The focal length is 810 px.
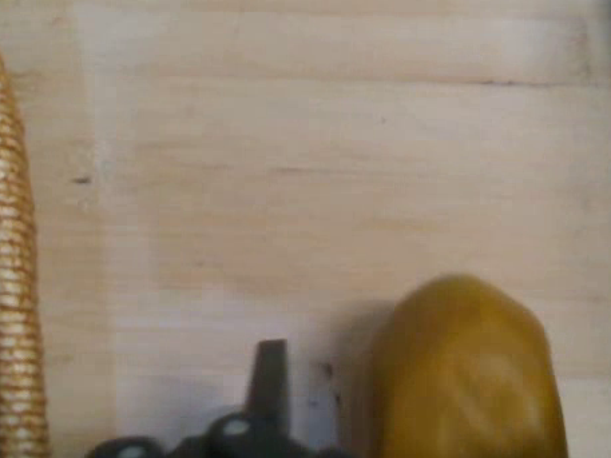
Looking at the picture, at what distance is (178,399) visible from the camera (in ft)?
0.785

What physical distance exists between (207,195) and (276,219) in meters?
0.023

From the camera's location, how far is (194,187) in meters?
0.256

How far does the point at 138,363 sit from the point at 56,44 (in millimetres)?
108

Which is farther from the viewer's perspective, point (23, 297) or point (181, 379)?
point (181, 379)

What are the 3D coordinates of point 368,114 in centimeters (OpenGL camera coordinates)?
(2.1, 3.8, -26.5)

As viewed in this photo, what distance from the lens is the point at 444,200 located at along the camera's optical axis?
0.848 ft

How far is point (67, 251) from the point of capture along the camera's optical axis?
0.249 m

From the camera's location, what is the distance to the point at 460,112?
266 mm

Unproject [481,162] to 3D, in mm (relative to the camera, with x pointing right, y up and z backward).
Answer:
(57, 22, -262)

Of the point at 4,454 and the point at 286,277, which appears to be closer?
the point at 4,454

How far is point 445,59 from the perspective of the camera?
0.889ft

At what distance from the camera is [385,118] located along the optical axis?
0.265 m

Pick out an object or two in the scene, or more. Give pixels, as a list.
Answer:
- mango [464,378]

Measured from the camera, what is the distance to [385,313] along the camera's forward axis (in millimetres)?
247

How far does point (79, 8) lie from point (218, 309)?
0.111 metres

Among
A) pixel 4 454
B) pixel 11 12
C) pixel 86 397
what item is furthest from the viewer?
pixel 11 12

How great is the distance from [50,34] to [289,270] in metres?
0.111
